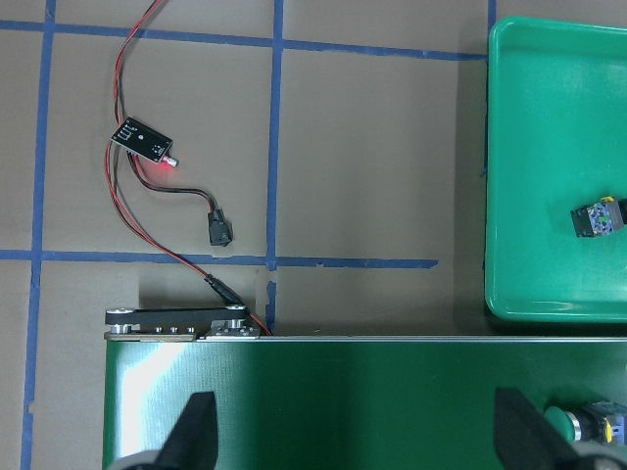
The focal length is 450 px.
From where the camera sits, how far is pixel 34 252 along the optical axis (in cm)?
46.5

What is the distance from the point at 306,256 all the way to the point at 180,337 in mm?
157

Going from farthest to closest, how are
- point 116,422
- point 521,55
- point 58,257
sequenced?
1. point 521,55
2. point 58,257
3. point 116,422

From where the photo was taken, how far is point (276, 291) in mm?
489

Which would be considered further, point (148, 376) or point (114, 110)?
point (114, 110)

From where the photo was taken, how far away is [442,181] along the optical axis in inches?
20.19

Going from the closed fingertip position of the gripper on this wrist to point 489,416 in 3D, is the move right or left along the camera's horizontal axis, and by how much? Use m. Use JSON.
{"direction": "right", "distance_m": 0.151}

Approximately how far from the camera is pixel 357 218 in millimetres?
501

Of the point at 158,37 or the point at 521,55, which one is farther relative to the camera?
the point at 521,55

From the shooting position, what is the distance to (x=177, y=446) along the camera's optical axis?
11.3 cm

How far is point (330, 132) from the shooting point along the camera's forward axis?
0.50 meters

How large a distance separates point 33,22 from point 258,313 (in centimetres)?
38.7

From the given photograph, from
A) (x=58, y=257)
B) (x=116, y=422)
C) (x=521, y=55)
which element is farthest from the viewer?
(x=521, y=55)

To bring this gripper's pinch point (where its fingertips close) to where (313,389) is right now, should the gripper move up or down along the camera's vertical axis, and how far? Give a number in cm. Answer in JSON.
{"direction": "down", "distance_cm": 8.2}

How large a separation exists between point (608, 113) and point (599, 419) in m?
0.35

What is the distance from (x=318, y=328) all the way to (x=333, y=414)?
0.10m

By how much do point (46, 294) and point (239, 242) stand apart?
0.664ft

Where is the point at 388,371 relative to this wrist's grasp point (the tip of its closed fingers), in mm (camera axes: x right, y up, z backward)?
(55, -68, -261)

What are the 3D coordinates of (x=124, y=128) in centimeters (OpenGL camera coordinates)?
(-19.5, 11.0, -46.3)

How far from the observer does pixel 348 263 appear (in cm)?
49.8

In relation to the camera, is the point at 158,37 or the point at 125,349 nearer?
the point at 125,349

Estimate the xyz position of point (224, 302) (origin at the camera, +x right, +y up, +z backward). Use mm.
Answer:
(-97, -69, -482)

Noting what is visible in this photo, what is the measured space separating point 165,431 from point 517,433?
0.35 m

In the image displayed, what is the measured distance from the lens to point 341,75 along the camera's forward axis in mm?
506

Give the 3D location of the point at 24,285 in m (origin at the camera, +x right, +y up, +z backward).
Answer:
(-0.298, -0.050, -0.463)

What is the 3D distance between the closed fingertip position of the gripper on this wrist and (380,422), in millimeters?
286

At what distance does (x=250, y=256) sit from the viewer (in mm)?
487
